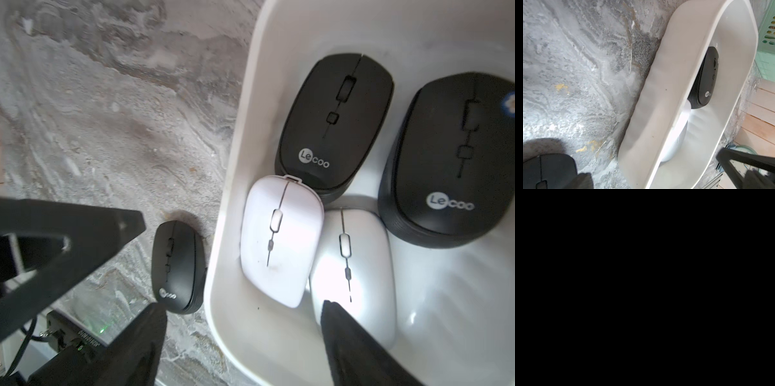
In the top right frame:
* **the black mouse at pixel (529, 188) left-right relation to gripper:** Left.
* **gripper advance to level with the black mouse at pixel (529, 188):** 1.2 centimetres.
